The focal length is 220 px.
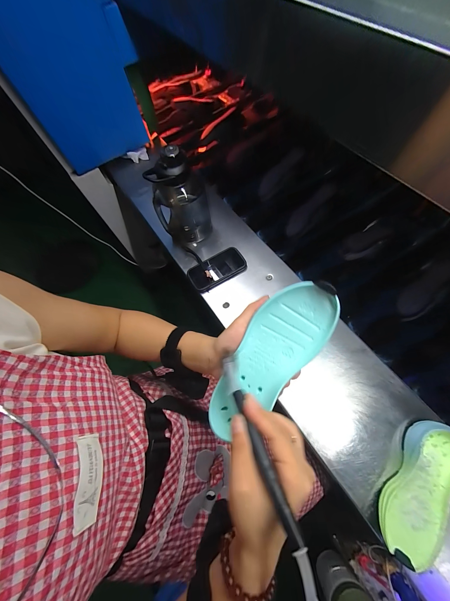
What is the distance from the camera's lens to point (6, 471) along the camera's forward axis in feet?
0.46

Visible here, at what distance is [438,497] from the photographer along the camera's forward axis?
1.099 feet

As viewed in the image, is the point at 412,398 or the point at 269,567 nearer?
the point at 269,567

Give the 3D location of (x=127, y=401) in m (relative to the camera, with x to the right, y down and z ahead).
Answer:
(-0.137, 0.146, 0.309)

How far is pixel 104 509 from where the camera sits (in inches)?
7.44

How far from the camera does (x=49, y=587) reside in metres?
0.13

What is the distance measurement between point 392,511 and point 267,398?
0.35m

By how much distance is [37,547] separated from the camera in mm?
136

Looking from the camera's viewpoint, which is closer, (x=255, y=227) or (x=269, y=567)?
(x=269, y=567)

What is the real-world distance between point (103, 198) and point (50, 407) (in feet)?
3.48

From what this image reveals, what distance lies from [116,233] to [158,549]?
1.25 metres

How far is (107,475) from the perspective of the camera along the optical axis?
201mm

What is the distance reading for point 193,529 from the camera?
326mm

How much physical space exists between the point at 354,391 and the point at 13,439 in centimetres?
52.1

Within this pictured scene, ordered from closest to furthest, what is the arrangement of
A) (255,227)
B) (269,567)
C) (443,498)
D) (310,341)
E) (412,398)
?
(269,567) < (310,341) < (443,498) < (412,398) < (255,227)

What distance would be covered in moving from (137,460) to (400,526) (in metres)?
0.44

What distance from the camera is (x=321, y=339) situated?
0.25 metres

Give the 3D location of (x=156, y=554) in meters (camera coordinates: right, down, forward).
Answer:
(-0.092, 0.348, 0.278)

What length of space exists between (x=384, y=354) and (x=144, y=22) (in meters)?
1.01

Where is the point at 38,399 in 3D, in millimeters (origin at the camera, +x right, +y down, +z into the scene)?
(-149, 82, 179)

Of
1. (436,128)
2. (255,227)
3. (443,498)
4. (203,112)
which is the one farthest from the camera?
(203,112)

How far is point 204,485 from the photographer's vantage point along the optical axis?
33.3 centimetres

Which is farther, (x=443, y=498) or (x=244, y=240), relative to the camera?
(x=244, y=240)
